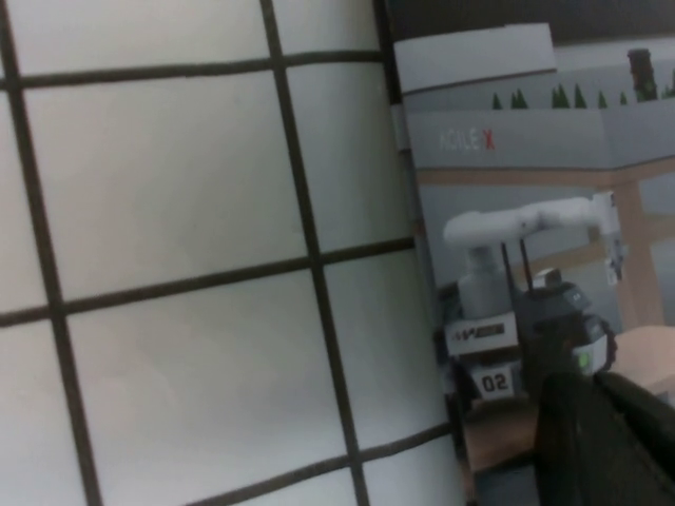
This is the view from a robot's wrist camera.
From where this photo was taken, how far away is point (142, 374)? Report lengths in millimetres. Estimated at 145 mm.
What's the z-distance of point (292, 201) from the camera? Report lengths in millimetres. Its depth is about 163 mm.
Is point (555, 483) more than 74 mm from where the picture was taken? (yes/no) yes
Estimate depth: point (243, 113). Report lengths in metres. That's 0.161 m.
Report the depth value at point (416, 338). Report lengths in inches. Approximately 6.9 in.
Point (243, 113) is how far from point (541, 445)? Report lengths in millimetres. Best guess: 104 mm.
